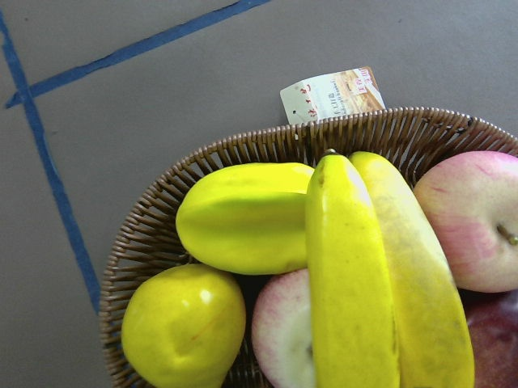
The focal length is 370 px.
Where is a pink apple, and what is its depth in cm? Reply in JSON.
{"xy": [466, 194], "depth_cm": 20.2}
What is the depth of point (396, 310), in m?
0.179
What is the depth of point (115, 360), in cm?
23.5
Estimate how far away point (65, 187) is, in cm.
28.6
